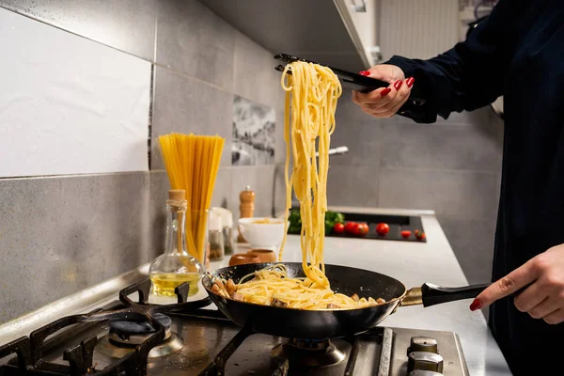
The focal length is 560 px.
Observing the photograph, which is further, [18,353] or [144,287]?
[144,287]

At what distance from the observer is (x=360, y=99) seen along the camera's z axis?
123 cm

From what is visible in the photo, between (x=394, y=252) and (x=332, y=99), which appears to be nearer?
(x=332, y=99)

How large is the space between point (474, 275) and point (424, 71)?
2.52 meters

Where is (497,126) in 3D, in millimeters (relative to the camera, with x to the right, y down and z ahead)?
(1349, -385, 3479)

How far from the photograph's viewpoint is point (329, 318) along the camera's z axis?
2.63 ft

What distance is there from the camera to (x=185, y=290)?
109 cm

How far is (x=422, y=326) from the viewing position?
1134 mm

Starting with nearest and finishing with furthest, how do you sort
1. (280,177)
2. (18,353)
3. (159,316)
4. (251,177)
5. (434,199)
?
(18,353)
(159,316)
(251,177)
(280,177)
(434,199)

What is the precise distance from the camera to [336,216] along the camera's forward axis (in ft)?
8.14

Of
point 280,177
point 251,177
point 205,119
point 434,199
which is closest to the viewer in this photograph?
point 205,119

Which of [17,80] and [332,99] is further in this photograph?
[332,99]

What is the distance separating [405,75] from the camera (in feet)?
4.60

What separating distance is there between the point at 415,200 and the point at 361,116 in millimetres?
645

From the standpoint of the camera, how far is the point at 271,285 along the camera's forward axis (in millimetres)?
1033

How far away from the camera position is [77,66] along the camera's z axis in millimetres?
1091

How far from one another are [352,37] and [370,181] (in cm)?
162

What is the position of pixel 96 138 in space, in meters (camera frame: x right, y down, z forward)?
(-0.39, -0.10, 1.18)

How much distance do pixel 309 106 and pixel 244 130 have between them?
1.19m

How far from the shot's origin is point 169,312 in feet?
3.23

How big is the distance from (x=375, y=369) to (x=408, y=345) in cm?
13

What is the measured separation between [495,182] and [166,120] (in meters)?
2.59

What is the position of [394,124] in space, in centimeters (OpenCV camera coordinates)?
(72, -41, 357)
